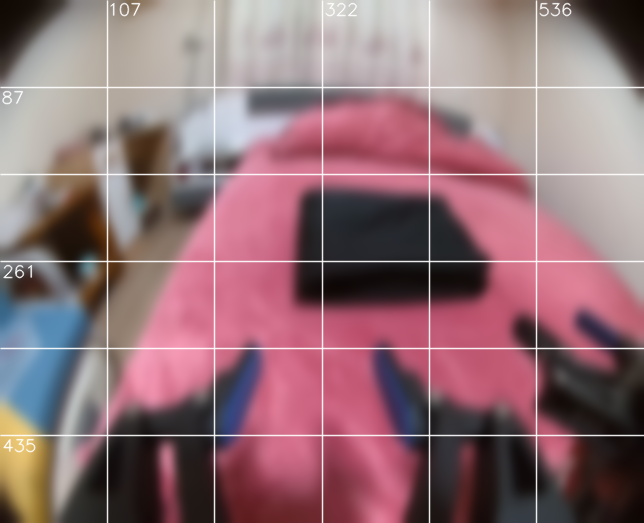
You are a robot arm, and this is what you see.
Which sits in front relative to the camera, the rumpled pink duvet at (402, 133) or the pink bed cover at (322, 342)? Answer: the pink bed cover
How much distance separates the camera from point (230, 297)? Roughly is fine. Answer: roughly 0.33 metres
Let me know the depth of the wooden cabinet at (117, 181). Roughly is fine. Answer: roughly 0.96 metres
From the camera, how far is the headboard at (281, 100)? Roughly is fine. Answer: roughly 1.41 metres
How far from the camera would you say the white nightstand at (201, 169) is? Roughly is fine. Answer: roughly 1.48 metres
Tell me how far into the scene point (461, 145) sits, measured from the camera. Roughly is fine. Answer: roughly 1.07 metres
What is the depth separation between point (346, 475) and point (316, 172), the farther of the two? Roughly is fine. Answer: roughly 0.65 metres
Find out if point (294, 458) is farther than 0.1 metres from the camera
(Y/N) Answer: Y
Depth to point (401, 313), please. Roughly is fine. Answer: roughly 0.31 metres
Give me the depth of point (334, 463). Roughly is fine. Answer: roughly 0.18 metres
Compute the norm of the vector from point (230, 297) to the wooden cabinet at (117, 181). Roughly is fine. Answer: roughly 1.31 metres
